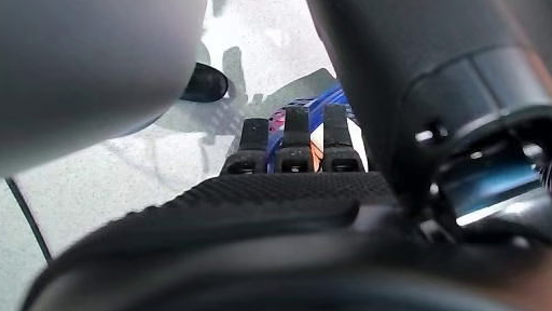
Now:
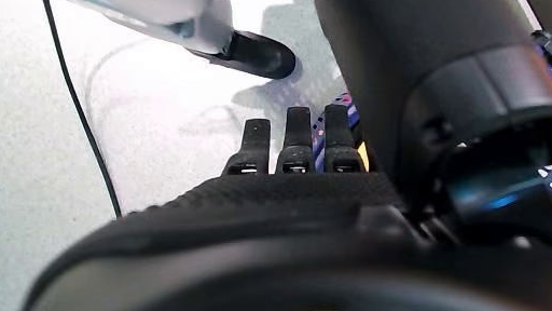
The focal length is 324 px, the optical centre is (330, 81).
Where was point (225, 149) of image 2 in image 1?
[158, 178]
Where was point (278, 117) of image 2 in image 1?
[214, 138]
